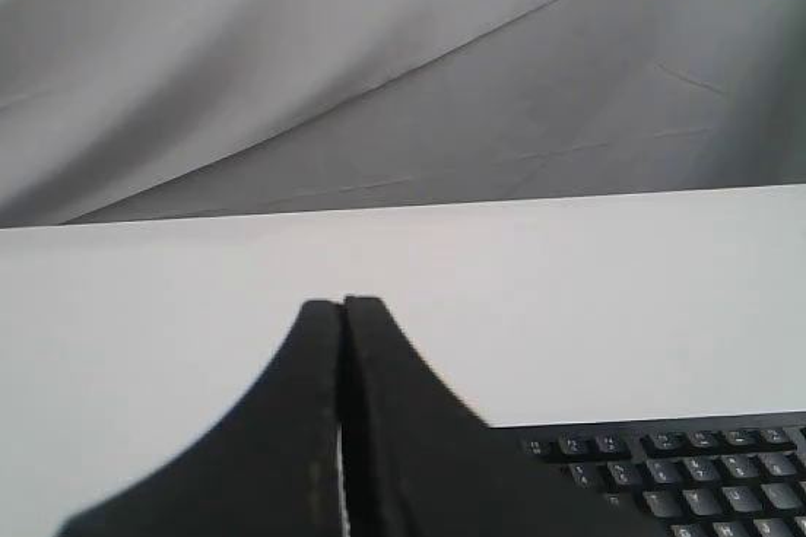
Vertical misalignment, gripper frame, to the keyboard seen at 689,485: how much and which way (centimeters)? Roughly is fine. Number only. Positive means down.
+10
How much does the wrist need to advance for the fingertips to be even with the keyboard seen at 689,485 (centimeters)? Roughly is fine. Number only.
8
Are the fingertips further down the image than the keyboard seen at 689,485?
no
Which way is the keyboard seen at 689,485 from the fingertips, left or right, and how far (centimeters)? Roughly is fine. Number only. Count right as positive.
+11
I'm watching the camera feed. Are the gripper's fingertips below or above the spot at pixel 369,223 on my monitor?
below
